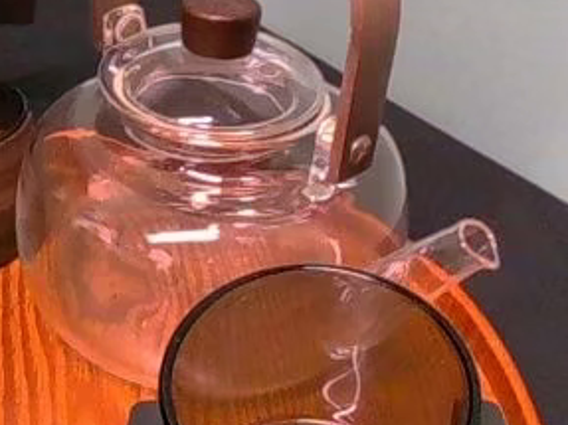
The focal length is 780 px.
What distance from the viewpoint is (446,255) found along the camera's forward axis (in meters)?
0.226

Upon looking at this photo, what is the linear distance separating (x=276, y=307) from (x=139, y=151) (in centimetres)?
8.4

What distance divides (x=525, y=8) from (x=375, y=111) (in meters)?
0.217

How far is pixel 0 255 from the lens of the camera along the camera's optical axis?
1.035ft

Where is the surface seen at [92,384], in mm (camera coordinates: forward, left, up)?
(275, 67, -60)

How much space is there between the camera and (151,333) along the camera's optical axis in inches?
9.93

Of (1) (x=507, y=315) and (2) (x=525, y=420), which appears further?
(1) (x=507, y=315)

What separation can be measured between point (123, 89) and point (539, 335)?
19.5cm

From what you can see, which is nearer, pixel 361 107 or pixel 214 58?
pixel 361 107

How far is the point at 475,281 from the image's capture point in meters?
0.350

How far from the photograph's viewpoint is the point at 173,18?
0.579 metres

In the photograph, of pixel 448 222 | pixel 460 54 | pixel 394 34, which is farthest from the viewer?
pixel 460 54

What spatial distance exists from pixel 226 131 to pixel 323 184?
35 mm

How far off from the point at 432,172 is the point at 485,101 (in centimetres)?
5.8

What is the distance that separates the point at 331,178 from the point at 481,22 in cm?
23.6

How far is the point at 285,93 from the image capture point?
0.858 feet

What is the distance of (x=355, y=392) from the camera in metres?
0.205

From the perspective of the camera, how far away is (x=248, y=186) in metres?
0.245

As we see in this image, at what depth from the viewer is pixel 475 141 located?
1.518 ft

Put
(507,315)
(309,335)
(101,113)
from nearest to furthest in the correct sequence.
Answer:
(309,335) < (101,113) < (507,315)

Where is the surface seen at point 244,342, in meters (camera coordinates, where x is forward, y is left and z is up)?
(0.194, 0.010, -0.032)

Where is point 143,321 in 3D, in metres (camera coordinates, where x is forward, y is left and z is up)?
(0.252, 0.045, -0.035)

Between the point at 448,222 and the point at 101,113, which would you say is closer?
the point at 101,113
